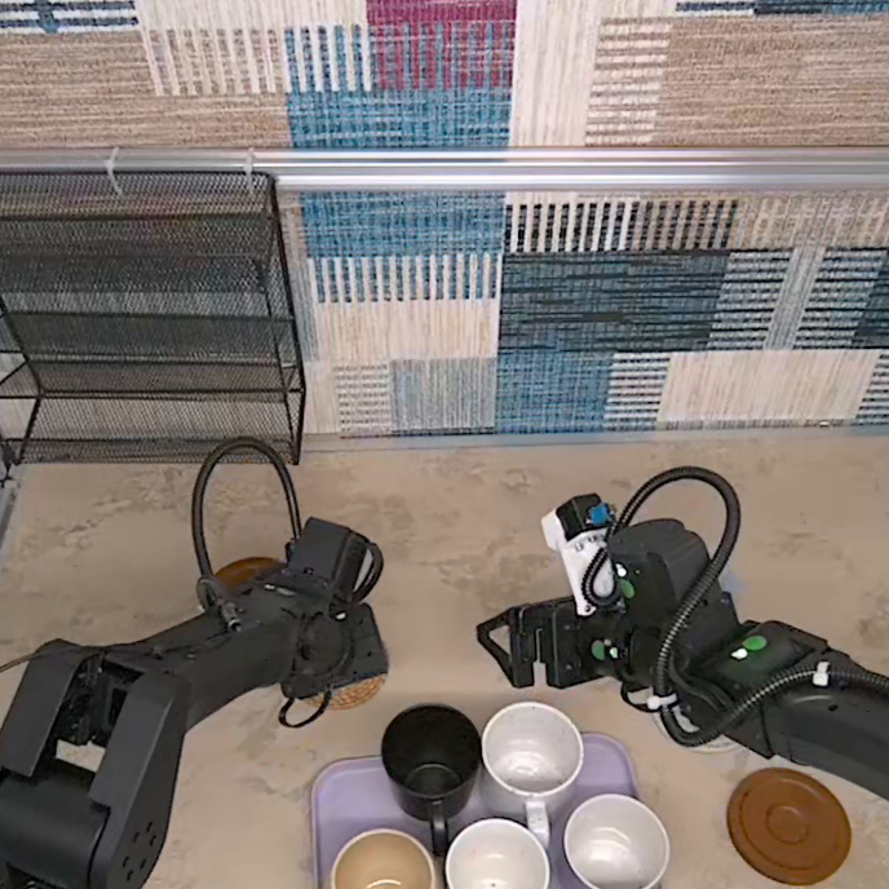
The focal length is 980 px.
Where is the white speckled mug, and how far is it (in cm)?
(533, 751), 93.9 cm
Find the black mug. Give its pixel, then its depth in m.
(432, 761), 0.931 m
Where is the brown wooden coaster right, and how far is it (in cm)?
(792, 827), 90.2 cm
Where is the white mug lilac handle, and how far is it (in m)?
(615, 848), 0.881 m
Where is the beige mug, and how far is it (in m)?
(384, 885), 0.869 m
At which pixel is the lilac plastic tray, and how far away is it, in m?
(500, 866), 0.833 m
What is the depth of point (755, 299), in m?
1.121
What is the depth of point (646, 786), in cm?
94.0
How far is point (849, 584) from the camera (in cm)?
109.1
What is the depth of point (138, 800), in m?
0.521
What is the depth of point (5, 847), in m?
0.525
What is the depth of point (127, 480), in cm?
119.7
